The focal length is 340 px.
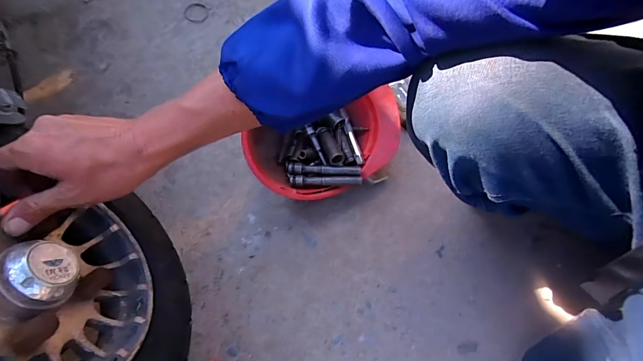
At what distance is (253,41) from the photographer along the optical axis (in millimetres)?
285

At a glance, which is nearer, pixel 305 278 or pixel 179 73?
pixel 305 278

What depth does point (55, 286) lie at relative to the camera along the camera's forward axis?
0.281m

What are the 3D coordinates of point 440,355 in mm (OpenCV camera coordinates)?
(190, 279, 539)

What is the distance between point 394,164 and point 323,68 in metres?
0.449

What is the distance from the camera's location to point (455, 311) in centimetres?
56.9

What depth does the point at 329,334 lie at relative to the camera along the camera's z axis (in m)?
0.566

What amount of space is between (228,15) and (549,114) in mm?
816

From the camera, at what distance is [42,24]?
2.961 ft

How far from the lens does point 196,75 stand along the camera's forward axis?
31.34 inches

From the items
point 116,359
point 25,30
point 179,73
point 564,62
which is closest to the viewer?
point 564,62

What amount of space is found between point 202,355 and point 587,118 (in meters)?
0.613

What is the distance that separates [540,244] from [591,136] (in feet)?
1.292

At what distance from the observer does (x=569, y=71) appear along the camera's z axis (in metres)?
0.241

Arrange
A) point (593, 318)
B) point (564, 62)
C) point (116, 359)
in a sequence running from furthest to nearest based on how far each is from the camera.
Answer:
point (593, 318), point (116, 359), point (564, 62)

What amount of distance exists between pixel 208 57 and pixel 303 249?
0.505m

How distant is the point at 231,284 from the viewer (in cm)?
61.3

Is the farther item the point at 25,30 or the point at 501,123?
the point at 25,30

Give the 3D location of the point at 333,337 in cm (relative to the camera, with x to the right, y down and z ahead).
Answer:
(2.0, 26.1, 56.4)

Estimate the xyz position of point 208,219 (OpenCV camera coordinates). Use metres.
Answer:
(-0.221, 0.077, 0.665)

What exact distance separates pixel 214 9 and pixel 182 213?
540 millimetres

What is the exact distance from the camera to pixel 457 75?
263 mm
